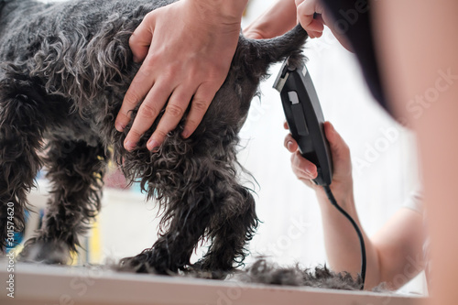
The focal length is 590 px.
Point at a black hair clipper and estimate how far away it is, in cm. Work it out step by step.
Location: (305, 117)
Edge pixels: (286, 59), (327, 184)
Size in pixels = √((327 - 286)² + (184 - 59)²) = 132 px
Actual size ≈ 17.5 cm
Distance from the camera = focal length · actual size / size in pixels = 590 · 17.5 / 132 = 78.2 cm
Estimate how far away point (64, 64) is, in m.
0.72
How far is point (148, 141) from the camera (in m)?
0.70
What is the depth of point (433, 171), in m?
0.54
